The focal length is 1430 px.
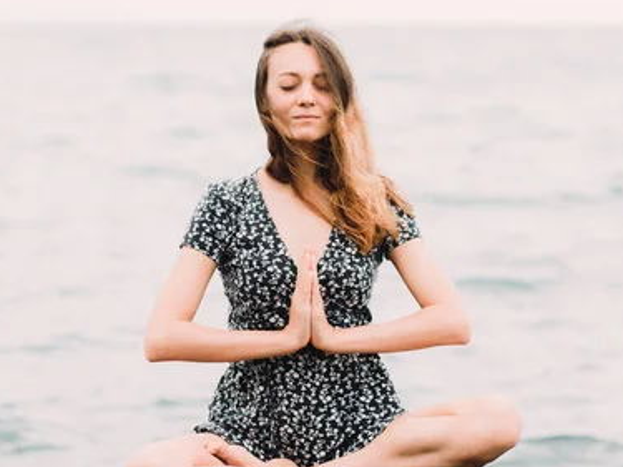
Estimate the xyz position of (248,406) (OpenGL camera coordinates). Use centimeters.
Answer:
(-22, -60, -495)

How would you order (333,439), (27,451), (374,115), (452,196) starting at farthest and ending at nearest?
(374,115), (452,196), (27,451), (333,439)

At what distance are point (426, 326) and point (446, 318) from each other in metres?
0.08

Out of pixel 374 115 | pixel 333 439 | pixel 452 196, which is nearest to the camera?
pixel 333 439

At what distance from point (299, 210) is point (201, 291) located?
18.0 inches

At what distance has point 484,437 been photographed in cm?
461

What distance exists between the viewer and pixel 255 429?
4.91 m

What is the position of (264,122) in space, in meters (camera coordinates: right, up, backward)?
(-0.17, 0.40, -5.09)

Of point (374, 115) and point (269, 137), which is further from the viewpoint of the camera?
point (374, 115)

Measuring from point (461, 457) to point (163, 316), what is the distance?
43.1 inches

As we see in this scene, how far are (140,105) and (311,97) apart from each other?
128 feet

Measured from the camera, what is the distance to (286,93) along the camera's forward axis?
5023mm

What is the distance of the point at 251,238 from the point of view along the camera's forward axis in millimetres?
4961

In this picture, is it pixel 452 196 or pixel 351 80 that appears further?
pixel 452 196

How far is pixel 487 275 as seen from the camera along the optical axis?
16.6 metres

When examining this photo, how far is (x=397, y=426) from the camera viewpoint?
4.67 meters

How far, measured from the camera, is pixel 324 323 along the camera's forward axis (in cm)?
476

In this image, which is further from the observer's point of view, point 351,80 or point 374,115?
point 374,115

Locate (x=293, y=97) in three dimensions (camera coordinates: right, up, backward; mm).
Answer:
(-64, 476, -5012)

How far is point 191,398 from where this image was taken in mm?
10920

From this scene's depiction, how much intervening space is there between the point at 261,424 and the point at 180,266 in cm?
61

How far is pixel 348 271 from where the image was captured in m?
4.95

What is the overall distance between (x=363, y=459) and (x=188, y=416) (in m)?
5.99
